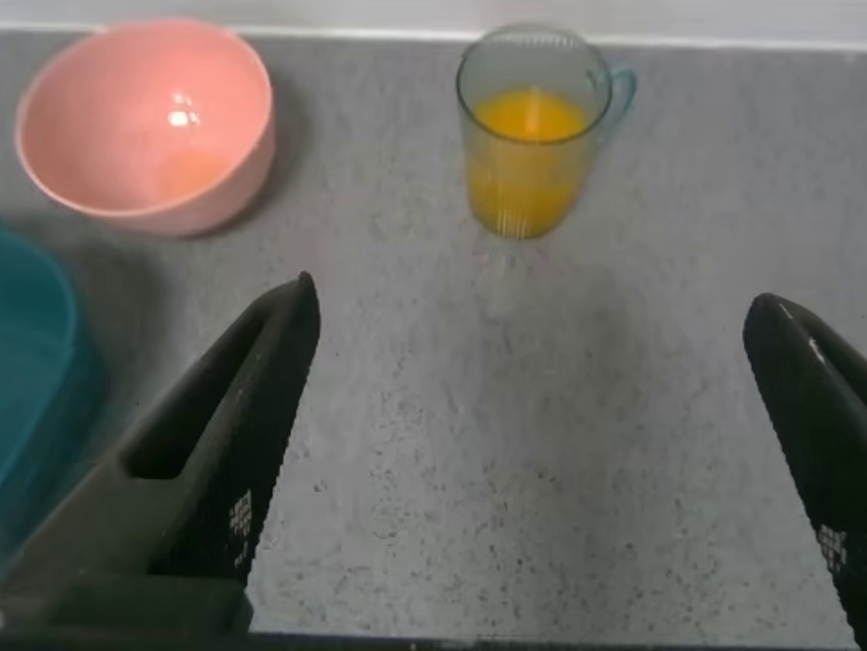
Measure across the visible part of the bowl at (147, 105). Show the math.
Actual size ≈ 15.0 cm
Endpoints: (17, 127), (273, 127)
Apparent size = 273 - 17 = 256 px
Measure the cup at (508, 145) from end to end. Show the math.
Actual size ≈ 11.8 cm
Endpoints: (472, 208), (573, 35)
Apparent size = √((573 - 472)² + (208 - 35)²) = 200 px
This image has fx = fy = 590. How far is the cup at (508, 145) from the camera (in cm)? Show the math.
Depth = focal length × actual size / apparent size = 590 × 11.8 / 200 = 34.8 cm
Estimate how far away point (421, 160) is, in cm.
42.4
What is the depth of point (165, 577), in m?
0.06
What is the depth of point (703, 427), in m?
0.35
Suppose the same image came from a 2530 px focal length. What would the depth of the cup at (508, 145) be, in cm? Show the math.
Depth = focal length × actual size / apparent size = 2530 × 11.8 / 200 = 149.3 cm
